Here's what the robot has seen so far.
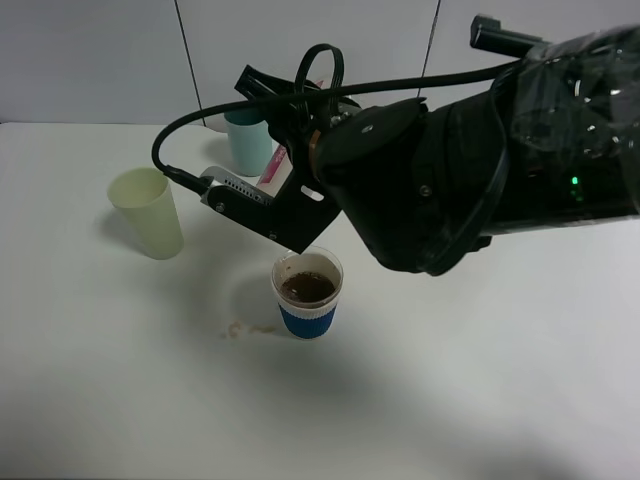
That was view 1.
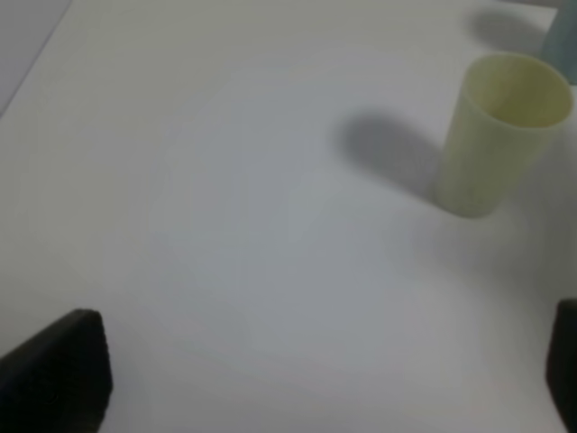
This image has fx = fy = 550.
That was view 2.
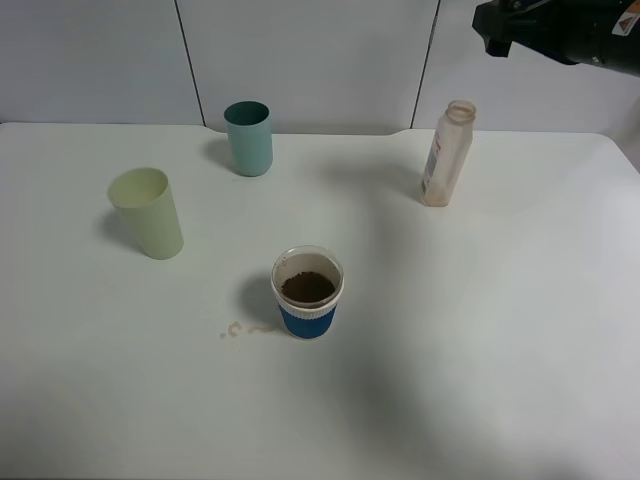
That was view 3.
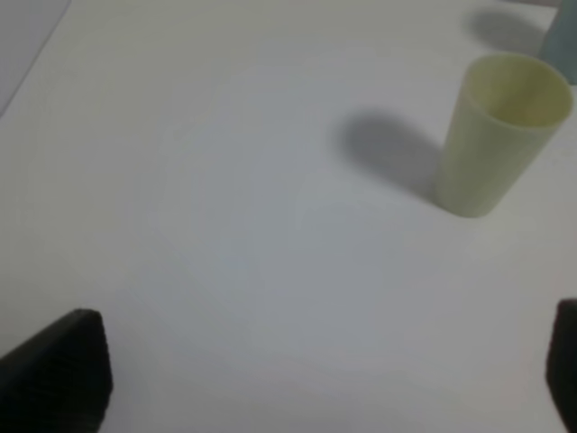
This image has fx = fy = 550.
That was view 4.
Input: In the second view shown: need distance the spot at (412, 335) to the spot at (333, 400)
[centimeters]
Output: Taking depth into account, the spot at (412, 335) and the spot at (333, 400) are 6.5cm apart.
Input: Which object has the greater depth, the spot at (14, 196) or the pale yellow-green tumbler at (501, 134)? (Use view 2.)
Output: Comparing the pale yellow-green tumbler at (501, 134) and the spot at (14, 196), the more distant object is the spot at (14, 196).
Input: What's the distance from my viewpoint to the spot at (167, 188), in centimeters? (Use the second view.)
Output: The spot at (167, 188) is at a depth of 38.8cm.
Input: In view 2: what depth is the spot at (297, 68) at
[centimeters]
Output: The z-distance from the camera to the spot at (297, 68) is 48.5cm.
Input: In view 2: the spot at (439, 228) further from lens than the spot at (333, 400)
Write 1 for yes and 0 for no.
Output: 1
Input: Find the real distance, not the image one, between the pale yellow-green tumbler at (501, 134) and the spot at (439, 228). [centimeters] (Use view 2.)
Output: Taking depth into account, the pale yellow-green tumbler at (501, 134) and the spot at (439, 228) are 9.4cm apart.
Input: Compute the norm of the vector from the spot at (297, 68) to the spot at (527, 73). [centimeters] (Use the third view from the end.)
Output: As the crow flies, the spot at (297, 68) to the spot at (527, 73) is 21.4cm.
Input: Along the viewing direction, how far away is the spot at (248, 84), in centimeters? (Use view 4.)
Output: Judging by eye, the spot at (248, 84) is 46.7cm from the camera.
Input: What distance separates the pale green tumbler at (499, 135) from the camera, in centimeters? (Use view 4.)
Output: The pale green tumbler at (499, 135) lies at roughly 30.8cm from the camera.
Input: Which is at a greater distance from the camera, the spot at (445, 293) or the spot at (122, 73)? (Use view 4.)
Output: Of the pair the spot at (445, 293) and the spot at (122, 73), the one farther out is the spot at (122, 73).
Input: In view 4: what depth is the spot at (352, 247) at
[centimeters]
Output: From the lens, the spot at (352, 247) is about 36.7cm away.
